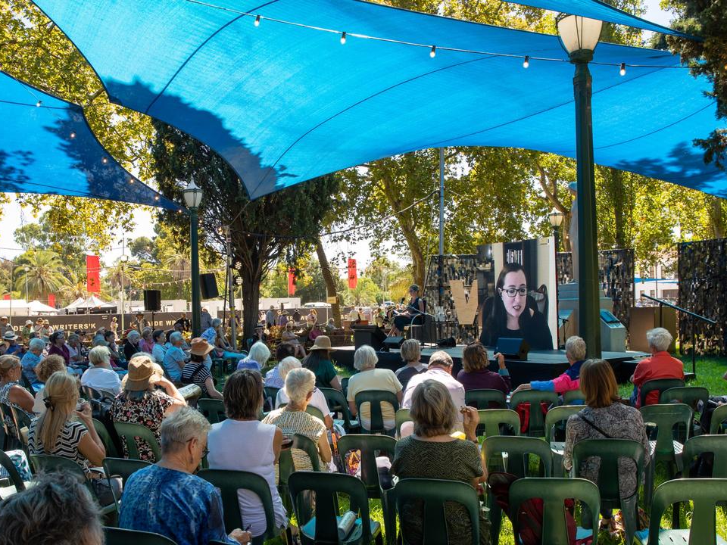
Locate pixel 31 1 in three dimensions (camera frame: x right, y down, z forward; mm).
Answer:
(-2641, -2160, 5461)

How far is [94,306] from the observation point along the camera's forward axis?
1473 inches

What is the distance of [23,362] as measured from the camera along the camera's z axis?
348 inches

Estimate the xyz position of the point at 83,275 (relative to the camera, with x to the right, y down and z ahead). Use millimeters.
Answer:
(-24054, 228, 59222)

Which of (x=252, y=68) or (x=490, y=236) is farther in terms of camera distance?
(x=490, y=236)

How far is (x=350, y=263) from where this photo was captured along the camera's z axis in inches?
1143

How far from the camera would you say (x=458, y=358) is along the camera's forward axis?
12483 millimetres

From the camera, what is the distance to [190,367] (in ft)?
23.7

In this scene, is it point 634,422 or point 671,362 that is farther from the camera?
point 671,362

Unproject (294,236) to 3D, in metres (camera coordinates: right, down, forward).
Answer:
(-1.99, -1.04, 20.23)

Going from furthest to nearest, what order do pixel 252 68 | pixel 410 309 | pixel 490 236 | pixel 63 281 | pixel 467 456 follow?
pixel 63 281 > pixel 490 236 > pixel 410 309 > pixel 252 68 > pixel 467 456

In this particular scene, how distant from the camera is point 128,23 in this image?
241 inches

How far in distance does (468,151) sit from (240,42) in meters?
20.9

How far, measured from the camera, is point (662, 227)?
1163 inches

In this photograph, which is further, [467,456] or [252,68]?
[252,68]

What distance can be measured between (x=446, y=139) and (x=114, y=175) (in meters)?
4.95

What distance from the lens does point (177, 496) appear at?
2730 mm

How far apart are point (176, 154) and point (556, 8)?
16.2 m

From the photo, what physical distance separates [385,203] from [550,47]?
21.5 m

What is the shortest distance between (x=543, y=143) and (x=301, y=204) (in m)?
10.0

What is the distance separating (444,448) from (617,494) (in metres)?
1.12

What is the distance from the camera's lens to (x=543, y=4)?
515 cm

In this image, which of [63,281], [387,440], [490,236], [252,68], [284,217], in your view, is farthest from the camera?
[63,281]
